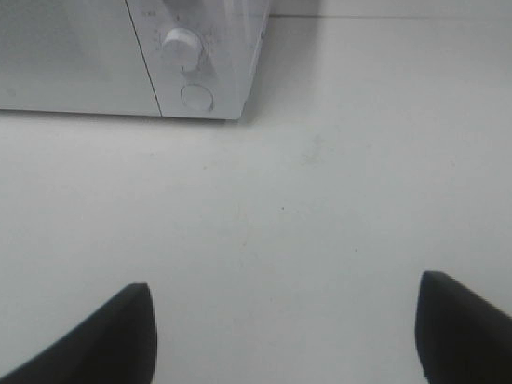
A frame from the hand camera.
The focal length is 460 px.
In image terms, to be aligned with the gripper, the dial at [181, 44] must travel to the right.
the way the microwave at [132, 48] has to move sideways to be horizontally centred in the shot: right.
